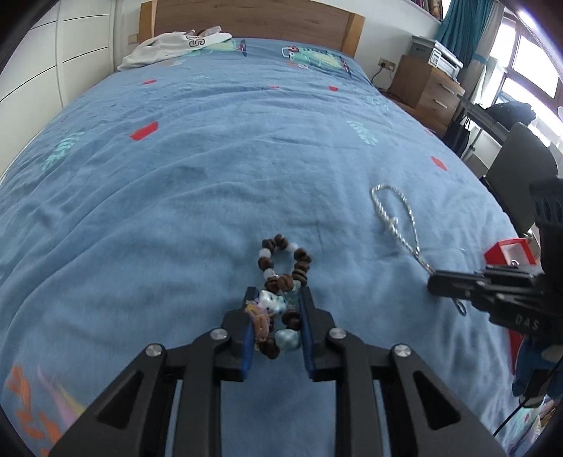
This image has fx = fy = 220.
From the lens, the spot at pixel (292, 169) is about 208 mm away.
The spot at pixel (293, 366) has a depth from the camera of 112 mm.
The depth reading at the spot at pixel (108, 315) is 101 mm.
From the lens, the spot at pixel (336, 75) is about 825 mm away.
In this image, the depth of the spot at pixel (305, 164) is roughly 218 mm.
